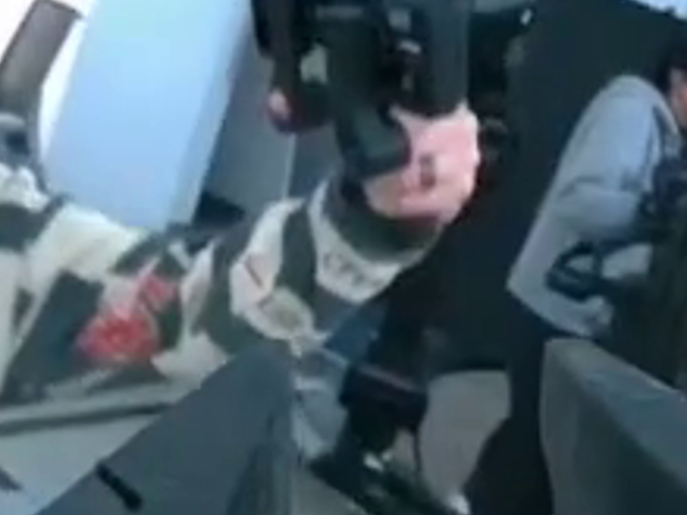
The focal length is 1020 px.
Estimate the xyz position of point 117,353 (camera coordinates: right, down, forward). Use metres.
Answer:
(-0.170, 0.071, 0.772)

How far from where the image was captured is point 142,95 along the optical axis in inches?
178.30

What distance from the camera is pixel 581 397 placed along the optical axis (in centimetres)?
9.3

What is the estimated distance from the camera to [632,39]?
12.958ft

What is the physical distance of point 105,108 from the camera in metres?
4.42

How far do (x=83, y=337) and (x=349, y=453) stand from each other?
375 millimetres

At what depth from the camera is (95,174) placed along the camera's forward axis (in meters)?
4.52

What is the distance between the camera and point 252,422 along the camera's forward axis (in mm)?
84

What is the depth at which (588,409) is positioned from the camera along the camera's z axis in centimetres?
9.1

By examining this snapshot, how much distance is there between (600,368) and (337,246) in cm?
59.2

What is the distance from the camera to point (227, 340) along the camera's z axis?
745mm

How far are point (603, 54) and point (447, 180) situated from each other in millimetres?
3581

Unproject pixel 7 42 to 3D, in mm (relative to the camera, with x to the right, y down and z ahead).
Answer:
(-1289, -827, 3881)

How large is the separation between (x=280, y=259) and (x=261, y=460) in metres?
0.63

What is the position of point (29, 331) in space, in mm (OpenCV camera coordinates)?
(-238, 55, 775)

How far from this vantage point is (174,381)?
2.529ft

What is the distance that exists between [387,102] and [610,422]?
51.6 centimetres
